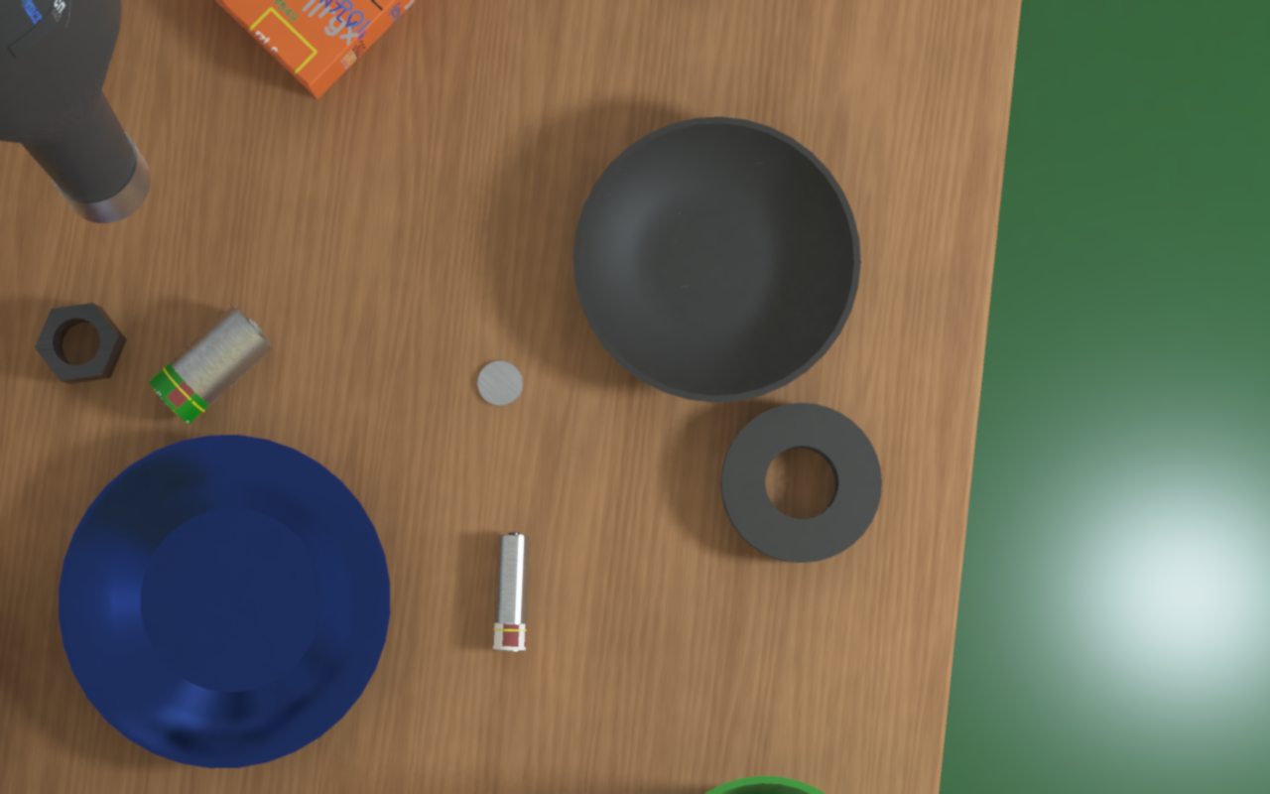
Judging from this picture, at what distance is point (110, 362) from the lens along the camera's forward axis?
982mm

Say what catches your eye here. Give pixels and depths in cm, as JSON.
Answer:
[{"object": "bowl", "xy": [716, 259], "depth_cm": 99.3}, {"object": "coin", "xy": [500, 383], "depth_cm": 99.0}]

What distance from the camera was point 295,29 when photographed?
0.977m

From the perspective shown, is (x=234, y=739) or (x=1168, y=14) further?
(x=1168, y=14)

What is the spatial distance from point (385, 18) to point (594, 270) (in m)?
0.146

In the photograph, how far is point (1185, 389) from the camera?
1.619 meters

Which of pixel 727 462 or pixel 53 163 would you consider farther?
pixel 727 462

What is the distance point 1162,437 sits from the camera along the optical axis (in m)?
1.617

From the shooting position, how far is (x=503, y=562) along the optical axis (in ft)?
3.193

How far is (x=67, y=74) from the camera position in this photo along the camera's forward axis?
0.639 meters

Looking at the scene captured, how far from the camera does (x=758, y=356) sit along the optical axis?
3.225ft

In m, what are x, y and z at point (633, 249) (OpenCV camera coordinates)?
(-0.001, -0.065, 0.991)

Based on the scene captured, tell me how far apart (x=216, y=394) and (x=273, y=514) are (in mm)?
58

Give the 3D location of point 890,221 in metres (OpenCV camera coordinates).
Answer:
(0.114, -0.078, 0.998)

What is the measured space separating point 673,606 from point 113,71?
0.347 meters

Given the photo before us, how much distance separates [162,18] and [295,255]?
0.406ft

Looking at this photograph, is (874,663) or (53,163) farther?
(874,663)

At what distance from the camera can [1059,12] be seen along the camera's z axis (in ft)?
5.381
